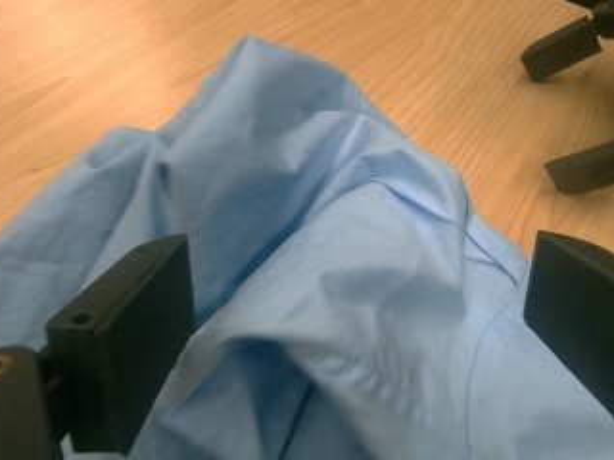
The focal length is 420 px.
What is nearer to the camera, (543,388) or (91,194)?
(543,388)

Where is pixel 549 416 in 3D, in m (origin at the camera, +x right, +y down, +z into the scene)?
(0.091, 0.070, 0.153)

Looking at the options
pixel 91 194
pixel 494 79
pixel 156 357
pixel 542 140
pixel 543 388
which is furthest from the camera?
pixel 494 79

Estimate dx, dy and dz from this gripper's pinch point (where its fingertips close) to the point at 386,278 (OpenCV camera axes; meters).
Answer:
(0.019, 0.013, 0.053)

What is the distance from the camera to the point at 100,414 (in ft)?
0.210

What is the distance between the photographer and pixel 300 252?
0.565 feet

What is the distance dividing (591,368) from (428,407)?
0.281ft

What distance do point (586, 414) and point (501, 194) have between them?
10.9 cm

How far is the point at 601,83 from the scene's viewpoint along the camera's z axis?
272mm

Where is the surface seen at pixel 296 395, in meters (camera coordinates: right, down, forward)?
(-0.004, 0.063, 0.156)

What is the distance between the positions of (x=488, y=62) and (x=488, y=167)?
9.9 cm

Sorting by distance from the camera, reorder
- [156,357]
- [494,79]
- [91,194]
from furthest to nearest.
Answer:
[494,79] > [91,194] > [156,357]

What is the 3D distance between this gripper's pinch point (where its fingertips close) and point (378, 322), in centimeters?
6.0

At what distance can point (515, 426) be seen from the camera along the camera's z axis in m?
0.150

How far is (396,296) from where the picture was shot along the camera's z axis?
0.167 m

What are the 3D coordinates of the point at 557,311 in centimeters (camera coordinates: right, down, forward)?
(5.3, 1.7, 8.6)

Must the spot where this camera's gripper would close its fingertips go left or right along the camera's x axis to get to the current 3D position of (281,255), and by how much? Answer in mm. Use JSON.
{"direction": "left", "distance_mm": 24}

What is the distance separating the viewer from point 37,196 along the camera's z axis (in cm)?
18.9

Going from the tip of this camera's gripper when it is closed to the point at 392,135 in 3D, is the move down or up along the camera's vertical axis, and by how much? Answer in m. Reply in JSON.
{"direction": "up", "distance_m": 0.054}

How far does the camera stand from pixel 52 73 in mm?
256

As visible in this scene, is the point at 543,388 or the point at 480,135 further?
the point at 480,135

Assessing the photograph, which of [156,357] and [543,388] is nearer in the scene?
[156,357]

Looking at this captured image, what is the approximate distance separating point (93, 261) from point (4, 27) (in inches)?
8.23

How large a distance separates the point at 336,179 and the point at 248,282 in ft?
0.209

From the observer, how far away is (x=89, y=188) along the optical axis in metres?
0.189

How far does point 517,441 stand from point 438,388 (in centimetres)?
3.1

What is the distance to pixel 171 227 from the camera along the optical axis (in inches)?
6.95
